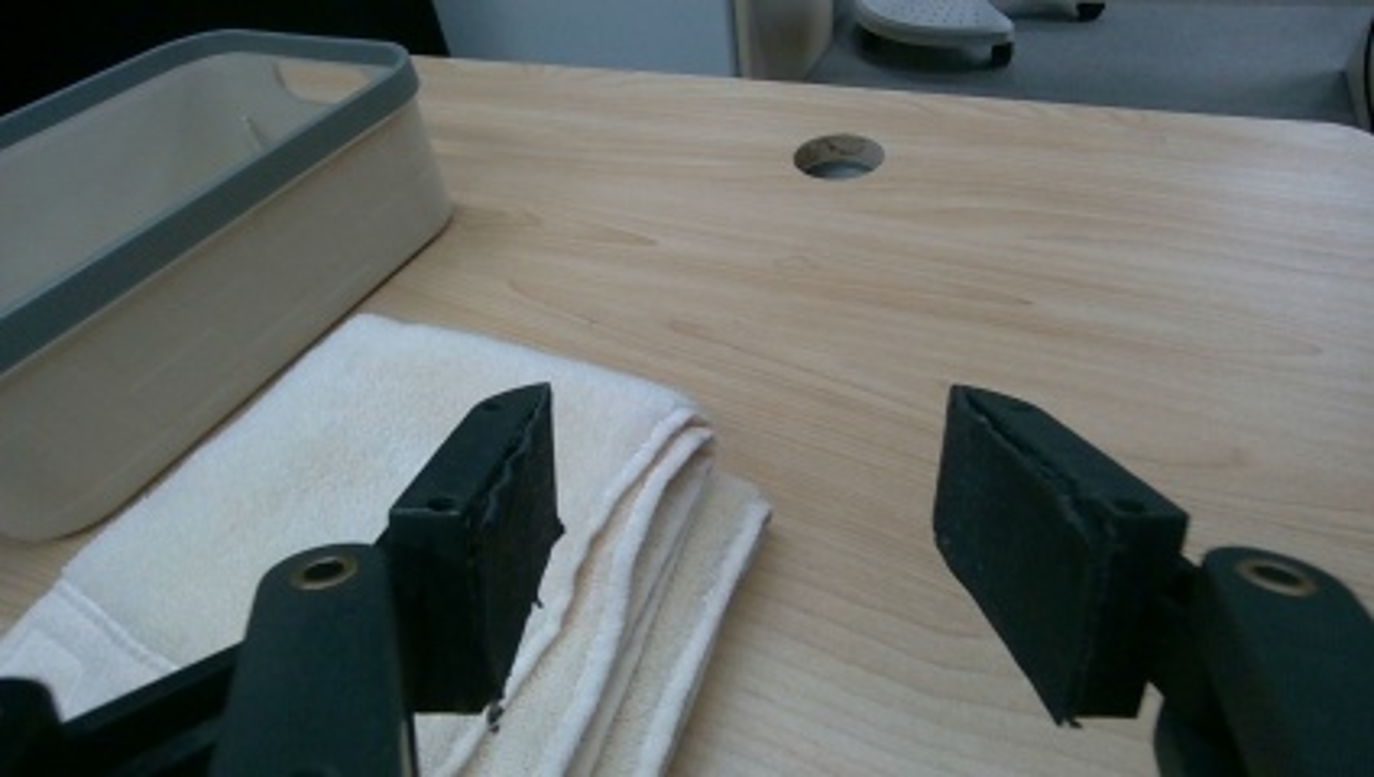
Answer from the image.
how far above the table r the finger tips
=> 11.6 cm
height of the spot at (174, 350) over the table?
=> 4.3 cm
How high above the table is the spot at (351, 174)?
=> 6.0 cm
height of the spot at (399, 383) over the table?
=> 5.6 cm
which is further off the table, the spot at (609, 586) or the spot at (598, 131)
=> the spot at (609, 586)
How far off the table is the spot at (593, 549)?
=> 4.3 cm
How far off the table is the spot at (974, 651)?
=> 0.0 cm
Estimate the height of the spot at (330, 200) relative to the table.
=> 5.6 cm
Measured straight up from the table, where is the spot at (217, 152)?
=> 2.9 cm
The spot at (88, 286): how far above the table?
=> 8.2 cm
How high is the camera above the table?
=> 20.3 cm
